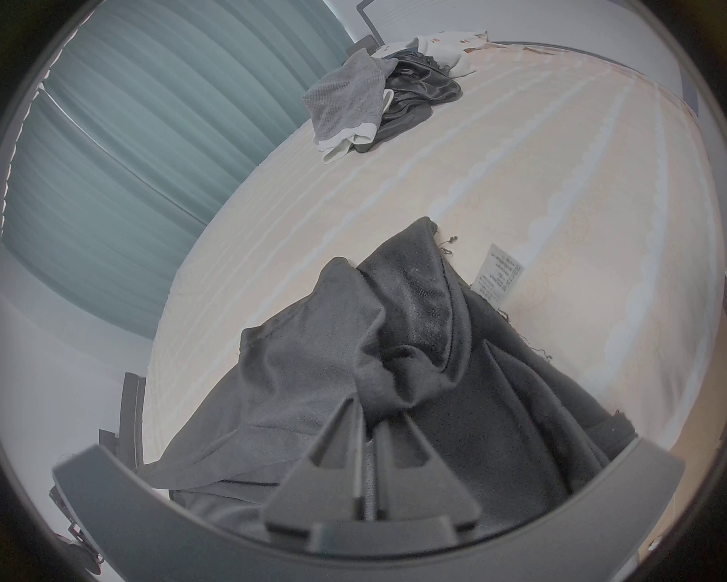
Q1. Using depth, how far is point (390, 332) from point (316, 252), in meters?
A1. Approximately 0.135 metres

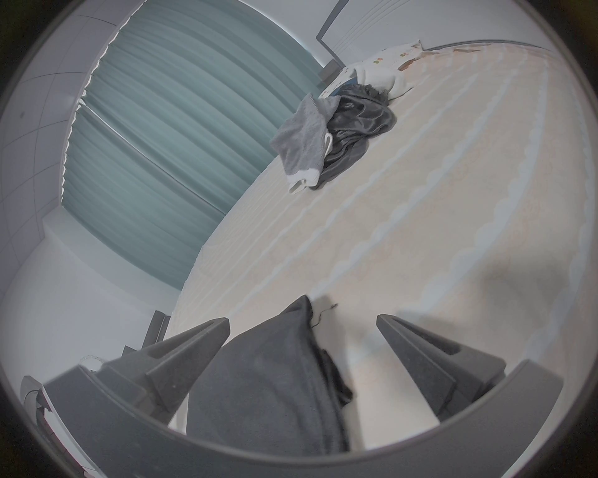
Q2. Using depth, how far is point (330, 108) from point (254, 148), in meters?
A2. Approximately 1.282 metres

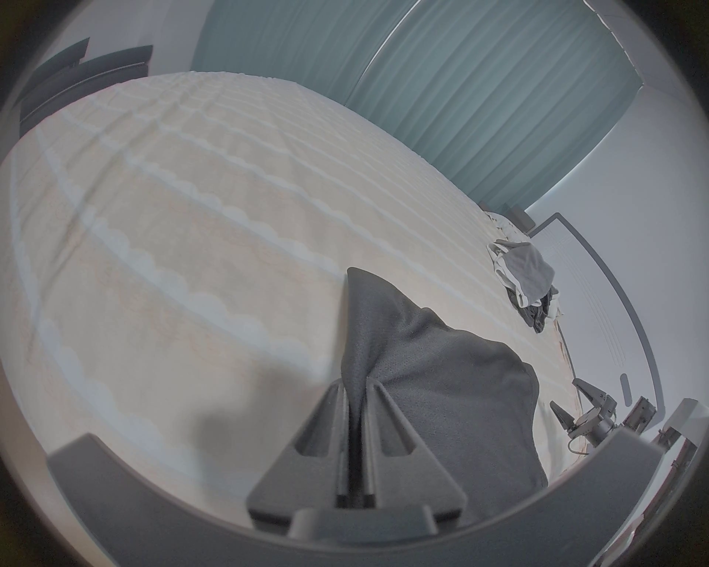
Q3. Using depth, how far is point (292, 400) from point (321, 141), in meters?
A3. Approximately 0.409 metres

